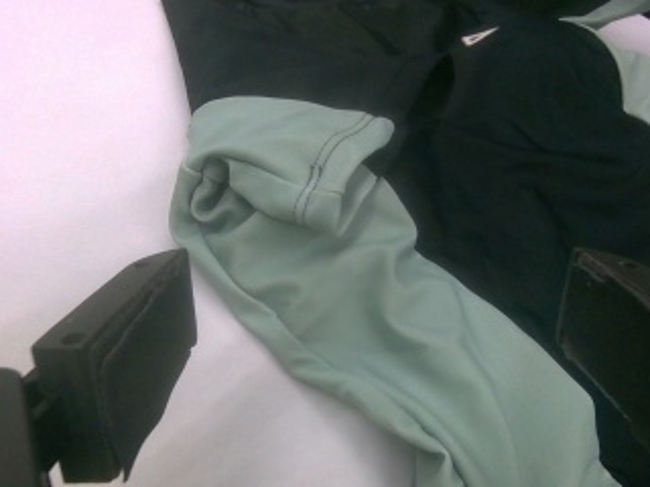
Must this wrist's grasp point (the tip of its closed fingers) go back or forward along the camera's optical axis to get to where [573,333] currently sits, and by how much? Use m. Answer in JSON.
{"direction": "back", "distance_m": 0.023}

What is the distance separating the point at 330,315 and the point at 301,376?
0.073ft

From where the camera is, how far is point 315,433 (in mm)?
143

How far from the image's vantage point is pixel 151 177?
0.191 meters

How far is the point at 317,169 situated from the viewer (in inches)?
5.77

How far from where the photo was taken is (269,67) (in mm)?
196

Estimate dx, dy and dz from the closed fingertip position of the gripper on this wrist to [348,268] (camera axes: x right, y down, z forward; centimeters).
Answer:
(-0.3, 0.1, 4.1)

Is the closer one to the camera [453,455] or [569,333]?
[569,333]

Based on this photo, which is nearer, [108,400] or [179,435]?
[108,400]

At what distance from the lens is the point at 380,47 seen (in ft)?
0.891

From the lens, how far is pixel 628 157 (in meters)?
0.245

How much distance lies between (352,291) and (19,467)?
0.372 feet

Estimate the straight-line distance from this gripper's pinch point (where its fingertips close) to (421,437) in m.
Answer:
0.053

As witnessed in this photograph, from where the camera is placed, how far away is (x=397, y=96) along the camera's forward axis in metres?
0.176

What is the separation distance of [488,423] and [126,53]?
243 millimetres

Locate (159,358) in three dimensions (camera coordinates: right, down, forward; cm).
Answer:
(-3.0, 2.1, 8.0)

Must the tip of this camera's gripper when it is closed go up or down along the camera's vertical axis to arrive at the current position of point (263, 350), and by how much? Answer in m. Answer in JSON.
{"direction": "down", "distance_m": 0.030}

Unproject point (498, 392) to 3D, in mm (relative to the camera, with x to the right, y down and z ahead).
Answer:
(57, 49, 143)

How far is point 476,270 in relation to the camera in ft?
0.599

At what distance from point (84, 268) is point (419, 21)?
258mm

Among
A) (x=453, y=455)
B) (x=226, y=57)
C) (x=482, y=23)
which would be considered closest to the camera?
(x=453, y=455)

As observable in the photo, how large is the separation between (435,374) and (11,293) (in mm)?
144

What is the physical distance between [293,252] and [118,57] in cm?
16.1

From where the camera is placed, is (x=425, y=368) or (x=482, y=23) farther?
(x=482, y=23)

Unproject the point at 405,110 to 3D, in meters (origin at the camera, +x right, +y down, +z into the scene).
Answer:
(0.032, -0.053, 0.176)

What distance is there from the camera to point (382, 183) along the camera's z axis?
165 mm

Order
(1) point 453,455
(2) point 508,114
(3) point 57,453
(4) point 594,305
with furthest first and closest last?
(2) point 508,114, (1) point 453,455, (4) point 594,305, (3) point 57,453
